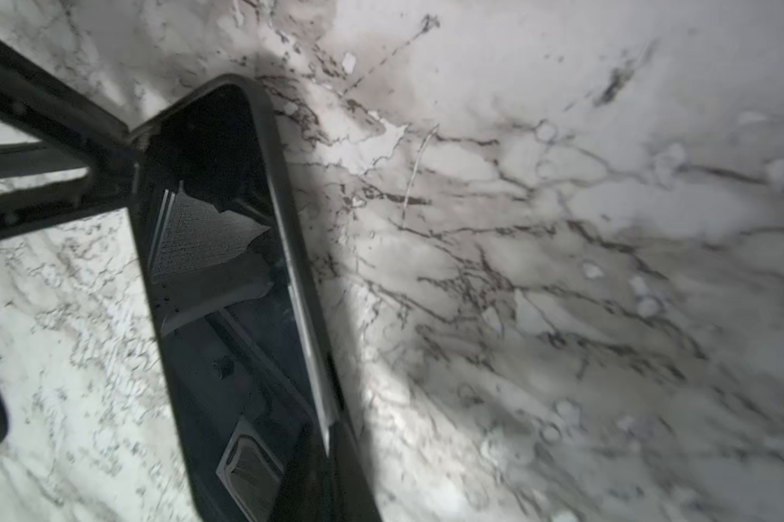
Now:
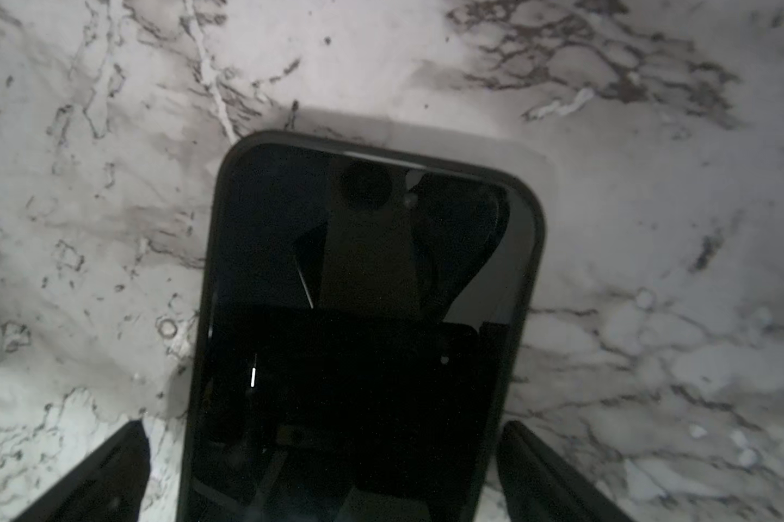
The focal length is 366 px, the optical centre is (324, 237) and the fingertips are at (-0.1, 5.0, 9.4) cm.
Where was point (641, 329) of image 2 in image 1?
[540, 161]
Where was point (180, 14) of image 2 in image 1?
out of view
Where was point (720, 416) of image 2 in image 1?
[618, 258]
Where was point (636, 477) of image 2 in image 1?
[525, 310]
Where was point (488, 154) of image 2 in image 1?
out of view
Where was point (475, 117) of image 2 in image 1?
out of view
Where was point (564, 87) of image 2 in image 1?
out of view
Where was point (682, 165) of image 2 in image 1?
out of view
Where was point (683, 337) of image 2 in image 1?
[583, 172]
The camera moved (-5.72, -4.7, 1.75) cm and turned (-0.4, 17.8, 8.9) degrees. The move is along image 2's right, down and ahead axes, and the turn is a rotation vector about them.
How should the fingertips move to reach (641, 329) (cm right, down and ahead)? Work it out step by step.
Same point in image 1: (540, 161)
Lens distortion: small
With the camera's turn undone = (540, 161) rotated by (0.4, -17.8, -8.9) degrees = (395, 146)
Shift in x = 395 - 641 = -246 px
Pixels from centre = 395 - 324 = 71 px
Depth = (focal length * move right - pixels from centre * move ahead) / shift = (366 * (-5.72) - 71 * 1.75) / (-246) = (-2093.52 - 124.25) / (-246) = -2217.77 / (-246) = 9.0 cm
Right of the camera: about 7.8 cm
Down from the camera: about 2.1 cm
From the fingertips = (right, down, depth) - fingertips = (7.8, 2.1, 9.0) - (-0.1, 5.0, 9.4) = (7.9, -2.9, -0.4) cm
Between the fingers? no
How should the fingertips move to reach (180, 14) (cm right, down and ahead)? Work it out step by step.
Same point in image 1: out of view, so can't triangulate
Depth by eye: about 9.0 cm
Right of the camera: about -3.6 cm
Down from the camera: about -5.2 cm
From the fingertips = (right, down, depth) - fingertips = (-3.6, -5.2, 9.0) - (-0.1, 5.0, 9.4) = (-3.5, -10.2, -0.4) cm
Between the fingers? no
